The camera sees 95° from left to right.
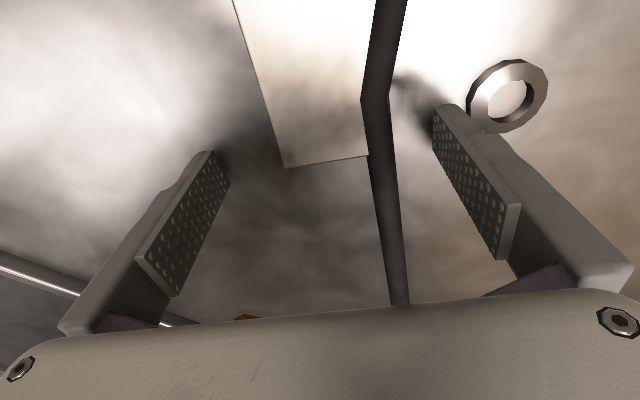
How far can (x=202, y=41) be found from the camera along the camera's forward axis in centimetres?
11.7

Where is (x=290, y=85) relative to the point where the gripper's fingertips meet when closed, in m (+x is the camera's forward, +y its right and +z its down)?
(-0.021, -0.013, -0.023)

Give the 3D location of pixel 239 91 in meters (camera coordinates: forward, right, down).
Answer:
(0.128, -0.035, -0.047)

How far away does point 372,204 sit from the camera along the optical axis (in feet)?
0.542

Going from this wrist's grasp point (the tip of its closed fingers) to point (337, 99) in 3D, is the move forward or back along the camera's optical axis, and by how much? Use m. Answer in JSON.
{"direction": "back", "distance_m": 0.018}

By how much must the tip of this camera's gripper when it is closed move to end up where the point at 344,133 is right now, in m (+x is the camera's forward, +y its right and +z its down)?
(-0.008, 0.011, -0.006)

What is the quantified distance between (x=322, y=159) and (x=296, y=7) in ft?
0.209

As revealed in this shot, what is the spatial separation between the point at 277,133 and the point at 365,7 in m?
0.061

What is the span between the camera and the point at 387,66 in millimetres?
115

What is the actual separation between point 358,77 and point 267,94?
0.128 feet

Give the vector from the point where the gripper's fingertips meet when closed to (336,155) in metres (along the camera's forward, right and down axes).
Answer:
(-0.001, 0.007, 0.003)

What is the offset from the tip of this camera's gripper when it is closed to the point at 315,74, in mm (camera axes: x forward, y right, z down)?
(-24, -3, -27)

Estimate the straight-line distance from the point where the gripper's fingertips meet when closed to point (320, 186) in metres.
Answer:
0.023

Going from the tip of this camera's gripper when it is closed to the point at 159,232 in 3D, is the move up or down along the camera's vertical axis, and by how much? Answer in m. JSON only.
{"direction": "down", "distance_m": 0.036}

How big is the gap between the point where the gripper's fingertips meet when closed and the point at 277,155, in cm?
2.2

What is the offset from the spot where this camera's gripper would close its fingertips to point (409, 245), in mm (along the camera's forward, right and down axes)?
(40, 55, 53)

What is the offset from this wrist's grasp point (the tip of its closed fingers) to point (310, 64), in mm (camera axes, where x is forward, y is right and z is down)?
(-26, -5, -30)

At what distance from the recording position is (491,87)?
118mm

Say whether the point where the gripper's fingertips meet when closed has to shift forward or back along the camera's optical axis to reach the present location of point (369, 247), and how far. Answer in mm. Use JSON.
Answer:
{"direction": "forward", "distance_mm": 42}

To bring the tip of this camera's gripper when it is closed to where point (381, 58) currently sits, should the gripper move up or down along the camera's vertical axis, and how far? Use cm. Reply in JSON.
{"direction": "up", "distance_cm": 2.9}
